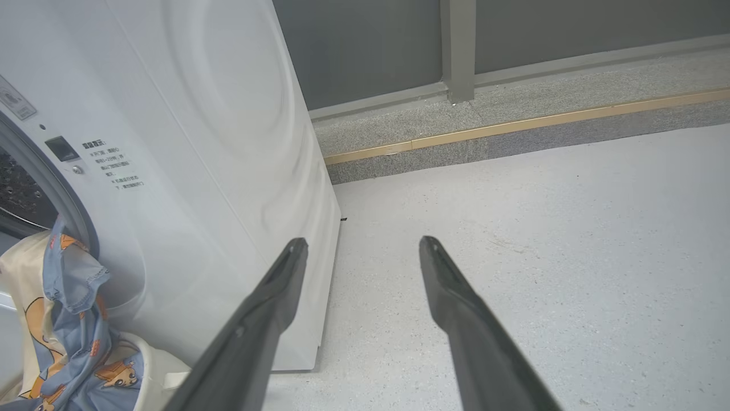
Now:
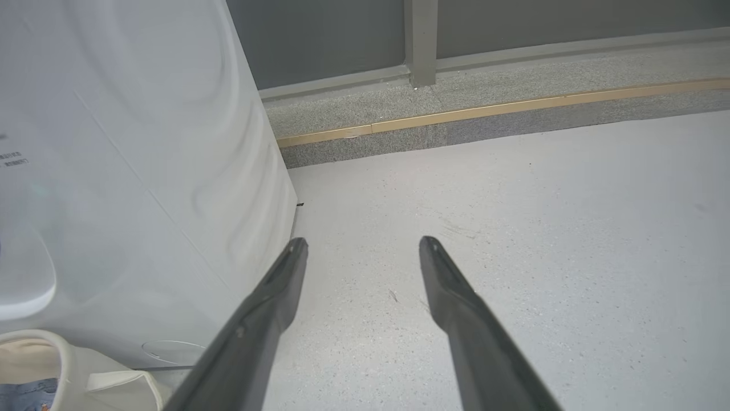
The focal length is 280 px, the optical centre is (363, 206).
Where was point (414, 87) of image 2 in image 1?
[452, 103]
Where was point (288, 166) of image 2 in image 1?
[333, 183]
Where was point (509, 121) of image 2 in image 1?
[552, 133]
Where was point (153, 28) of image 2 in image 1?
[231, 67]
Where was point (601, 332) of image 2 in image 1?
[665, 352]
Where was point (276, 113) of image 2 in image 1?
[319, 133]
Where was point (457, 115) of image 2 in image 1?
[497, 128]
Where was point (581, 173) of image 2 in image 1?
[635, 184]
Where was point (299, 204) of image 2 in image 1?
[342, 219]
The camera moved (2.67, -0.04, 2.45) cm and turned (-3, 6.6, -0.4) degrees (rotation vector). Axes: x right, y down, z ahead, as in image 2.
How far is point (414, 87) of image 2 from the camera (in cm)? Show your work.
In image 1: (452, 103)
Lens distortion: small
With the camera's turn undone = (452, 103) rotated by (3, -6.6, 0.4) degrees = (420, 90)
Parallax in x = 420 − 414 = 6 px, too small to triangulate
Depth by eye ≈ 96.3 cm
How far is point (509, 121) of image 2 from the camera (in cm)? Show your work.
In image 1: (552, 133)
Lens distortion: small
With the camera's turn undone = (552, 133) rotated by (3, -6.6, 0.4) degrees = (511, 124)
Parallax in y = 124 − 121 = 3 px, too small to triangulate
Depth by eye ≈ 88.4 cm
